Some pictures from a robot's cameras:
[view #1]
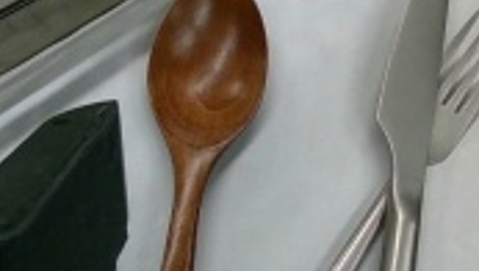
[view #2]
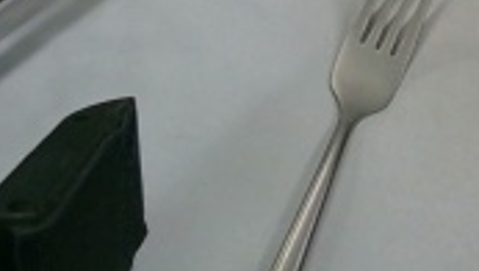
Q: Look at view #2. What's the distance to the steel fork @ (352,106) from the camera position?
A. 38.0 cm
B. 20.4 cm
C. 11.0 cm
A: B. 20.4 cm
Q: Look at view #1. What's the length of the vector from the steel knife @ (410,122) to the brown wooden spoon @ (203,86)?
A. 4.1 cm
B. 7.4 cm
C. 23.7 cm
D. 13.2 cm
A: B. 7.4 cm
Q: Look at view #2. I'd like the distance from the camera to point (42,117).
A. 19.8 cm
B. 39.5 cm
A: A. 19.8 cm
